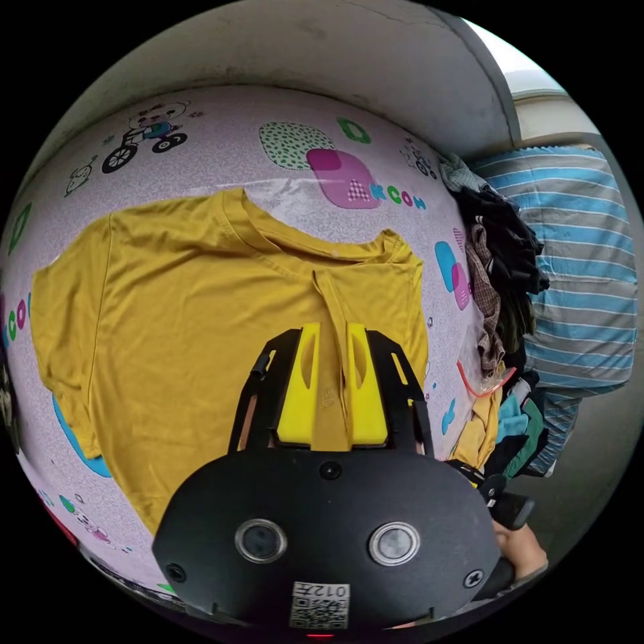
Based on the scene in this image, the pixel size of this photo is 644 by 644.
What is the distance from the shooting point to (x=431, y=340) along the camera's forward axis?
0.410m

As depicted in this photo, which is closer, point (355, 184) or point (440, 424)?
point (355, 184)

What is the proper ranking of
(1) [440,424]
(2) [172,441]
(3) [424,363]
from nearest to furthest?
(2) [172,441]
(3) [424,363]
(1) [440,424]

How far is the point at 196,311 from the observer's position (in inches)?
7.30

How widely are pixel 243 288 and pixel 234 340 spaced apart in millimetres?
62

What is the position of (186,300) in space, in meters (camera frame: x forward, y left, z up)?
(0.179, 0.157, 0.029)

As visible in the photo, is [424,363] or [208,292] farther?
[424,363]

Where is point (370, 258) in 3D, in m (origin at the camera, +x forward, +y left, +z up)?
(0.298, -0.075, 0.113)

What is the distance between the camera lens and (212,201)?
176 mm

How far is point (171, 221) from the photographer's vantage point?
15.9cm

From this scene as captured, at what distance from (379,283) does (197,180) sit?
323 mm

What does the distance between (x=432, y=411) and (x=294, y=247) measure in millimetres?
496

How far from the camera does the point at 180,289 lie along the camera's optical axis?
175 mm

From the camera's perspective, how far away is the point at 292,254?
0.240 metres

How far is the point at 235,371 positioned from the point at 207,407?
5.7 centimetres

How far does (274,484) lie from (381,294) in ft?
1.016

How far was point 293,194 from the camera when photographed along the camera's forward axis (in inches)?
9.67

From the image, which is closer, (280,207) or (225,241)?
(225,241)

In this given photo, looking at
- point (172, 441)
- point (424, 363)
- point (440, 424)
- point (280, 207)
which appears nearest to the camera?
point (172, 441)

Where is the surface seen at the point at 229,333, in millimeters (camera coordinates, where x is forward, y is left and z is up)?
(204, 112, -8)

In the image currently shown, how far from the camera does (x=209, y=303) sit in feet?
0.633

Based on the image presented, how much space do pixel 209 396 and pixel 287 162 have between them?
36.7 centimetres

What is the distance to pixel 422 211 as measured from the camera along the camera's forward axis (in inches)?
16.99
